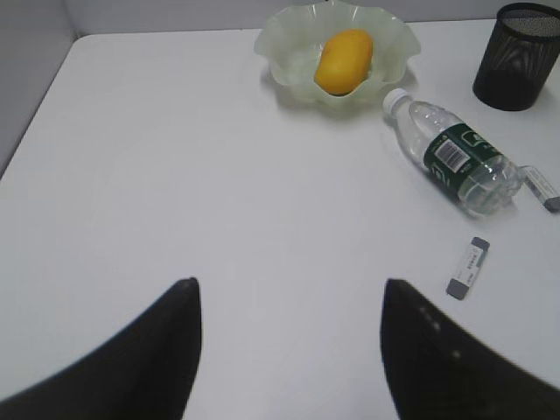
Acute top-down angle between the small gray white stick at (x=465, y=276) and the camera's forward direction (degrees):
38
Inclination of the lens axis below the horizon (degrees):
52
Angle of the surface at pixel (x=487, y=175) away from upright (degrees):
55
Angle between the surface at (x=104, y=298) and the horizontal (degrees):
0
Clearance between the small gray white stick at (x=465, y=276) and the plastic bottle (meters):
0.027
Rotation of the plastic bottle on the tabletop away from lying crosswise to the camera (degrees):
60
